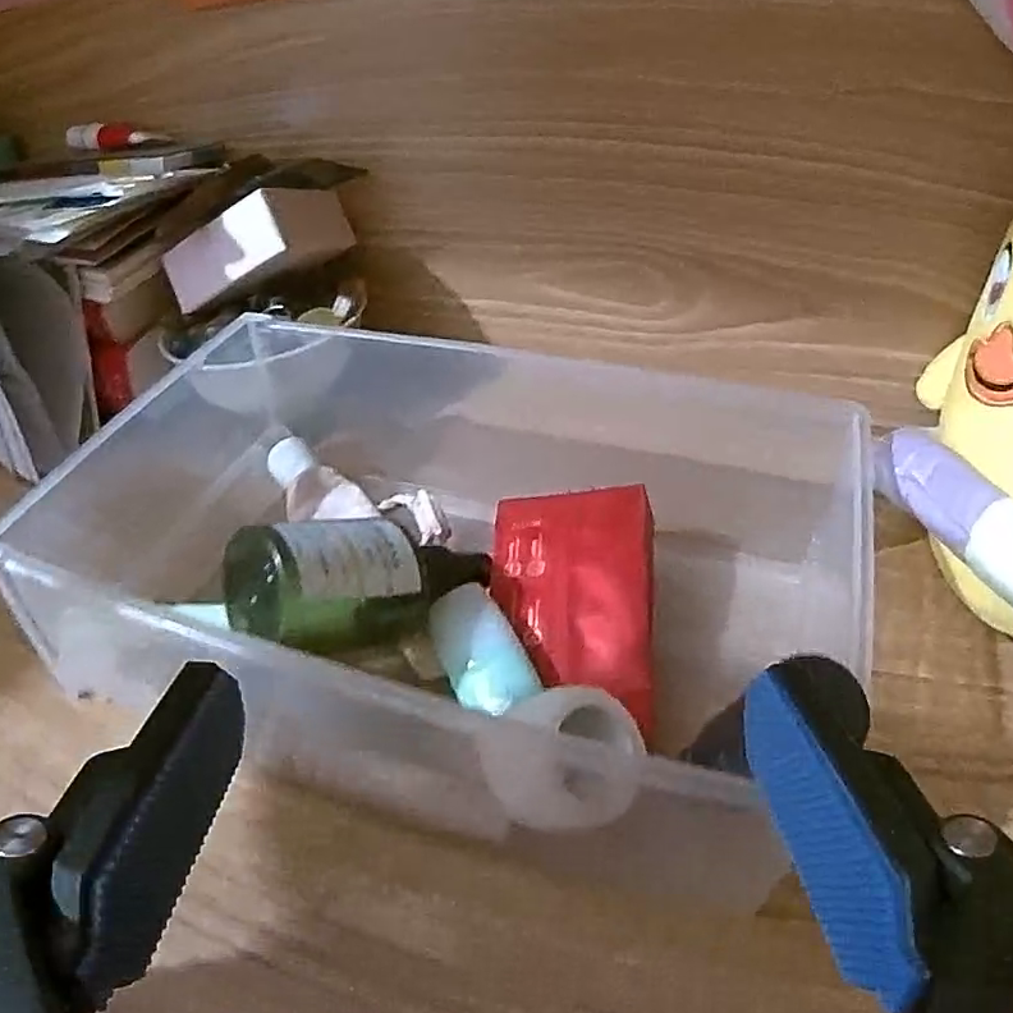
1. If the dark green bottle @ 321,586 were mistakenly moved to exactly where the tape roll @ 549,788 is, would it shift to the left or right?
Right
2. Rejecting the object shown lower in the frame, which of the tape roll @ 549,788 or the red packet @ 569,581 would be chosen?
The red packet
3. Once the photo is flipped top to bottom, which side of the frame holds the dark green bottle @ 321,586, left or right?
Left
4. If a robot cleared objects in order of distance from the camera, farthest first, would the tape roll @ 549,788 be cleared before the red packet @ 569,581?
No
